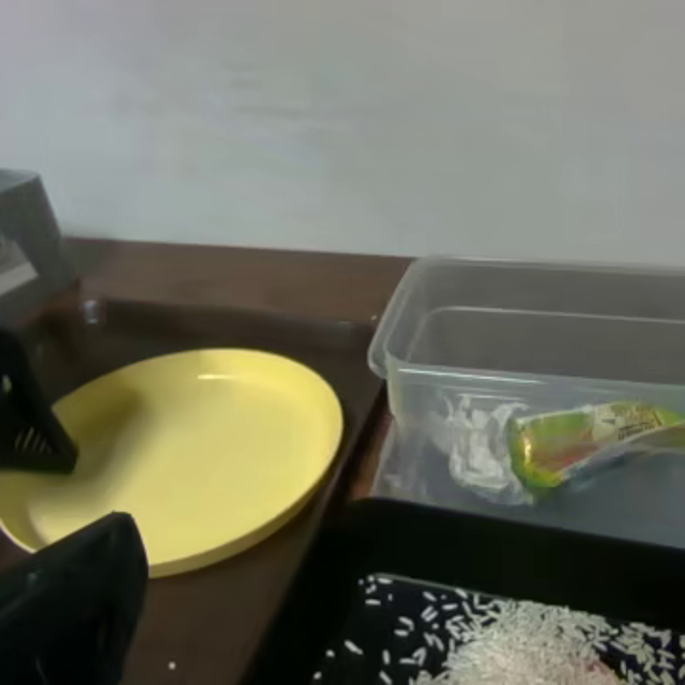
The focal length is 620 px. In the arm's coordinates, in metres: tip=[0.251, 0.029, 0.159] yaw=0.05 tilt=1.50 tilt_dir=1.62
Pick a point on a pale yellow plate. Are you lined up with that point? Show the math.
Pale yellow plate: at (206, 427)
Going straight down, the gripper lands: below the image
Offset right in the image: about -0.147 m
Offset up in the image: about 0.242 m
Image right, in the arm's axes = (cos(yaw), sin(yaw)) = (cos(0.05), sin(0.05)) = (0.999, 0.050)
Image up, in the arm's axes = (-sin(yaw), cos(yaw)) = (-0.050, 0.999)
Move = offset right * image right + offset up * image up = -0.147 * (0.999, 0.050) + 0.242 * (-0.050, 0.999) = (-0.159, 0.234) m
Target = tip + move = (0.251, 0.029) + (-0.159, 0.234) = (0.092, 0.263) m
Distance to move = sqrt((-0.159)^2 + 0.234^2) = 0.283 m
Lined up (within 0.02 m)? 0.283 >= 0.02, so no
